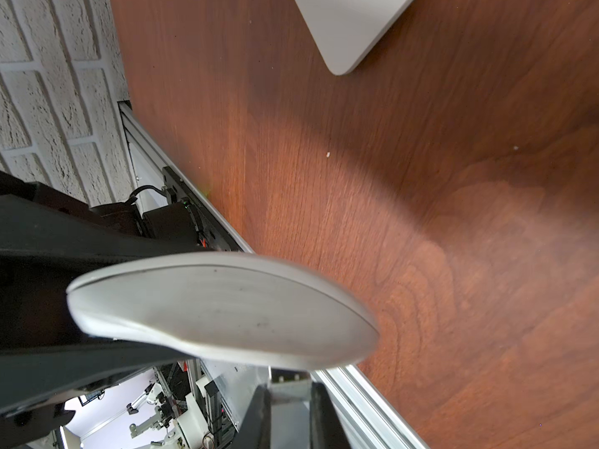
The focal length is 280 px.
**How long is the white oval mouse, measured along its longest visible side?**
around 100 millimeters

**Can you tell how far the white oval mouse is from the camera?**
around 82 millimeters

